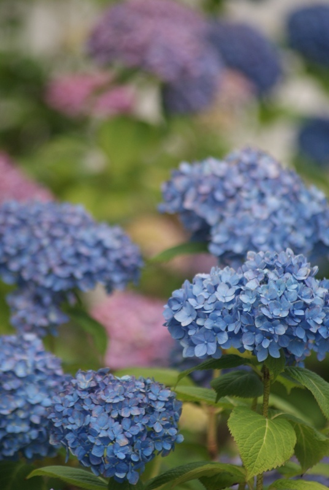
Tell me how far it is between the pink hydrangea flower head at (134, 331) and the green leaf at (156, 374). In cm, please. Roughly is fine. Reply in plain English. It comes to 44 cm.
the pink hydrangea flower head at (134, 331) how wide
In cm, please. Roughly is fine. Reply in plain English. Maybe 12 cm.
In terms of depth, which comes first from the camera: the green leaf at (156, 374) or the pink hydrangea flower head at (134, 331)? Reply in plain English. The green leaf is nearer.
